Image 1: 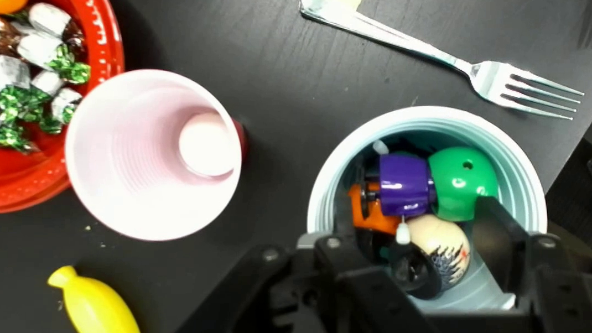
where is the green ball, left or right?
right

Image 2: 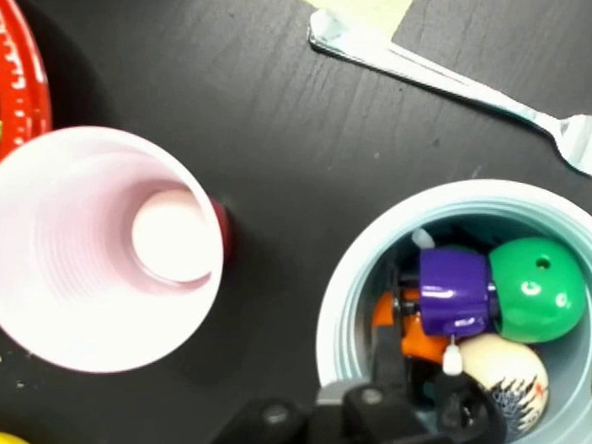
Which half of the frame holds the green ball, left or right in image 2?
right

